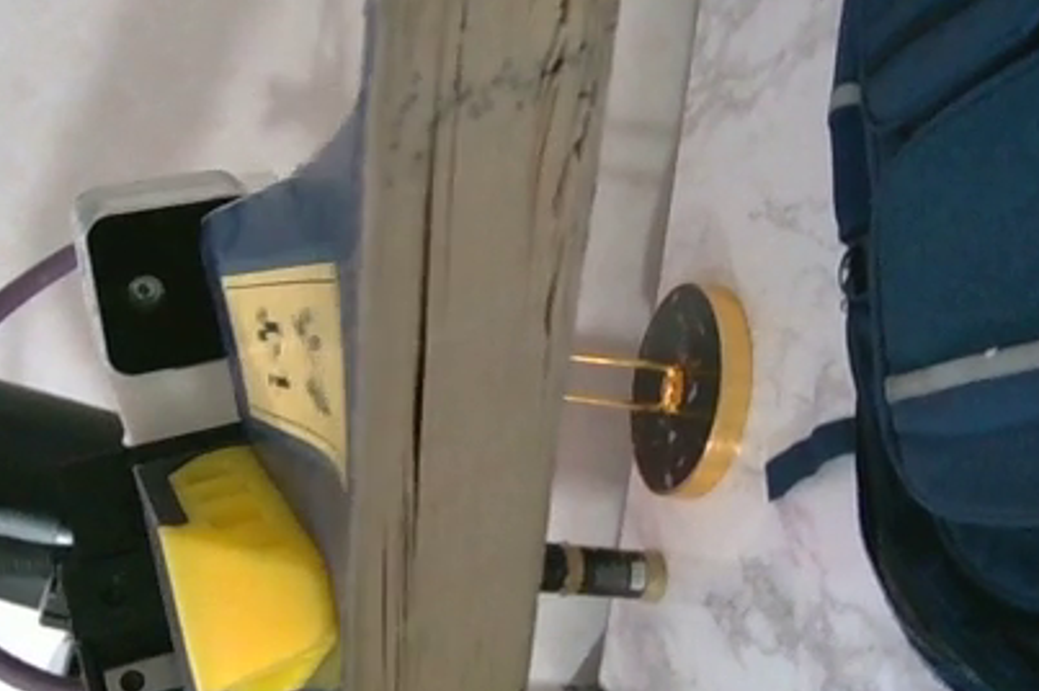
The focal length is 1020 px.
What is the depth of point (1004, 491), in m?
0.348
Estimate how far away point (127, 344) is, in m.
0.241
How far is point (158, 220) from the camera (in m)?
0.233
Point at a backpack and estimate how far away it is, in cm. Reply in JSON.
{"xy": [1037, 109], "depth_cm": 35.6}
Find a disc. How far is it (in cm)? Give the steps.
Location: (689, 444)
Opposite edges: (678, 496), (704, 289)
Size in pixels = sqrt((704 - 678)^2 + (496 - 289)^2) = 209 px
Actual size ≈ 14.3 cm
Distance from the camera = focal length * actual size / size in pixels = 1020 * 14.3 / 209 = 69.8 cm
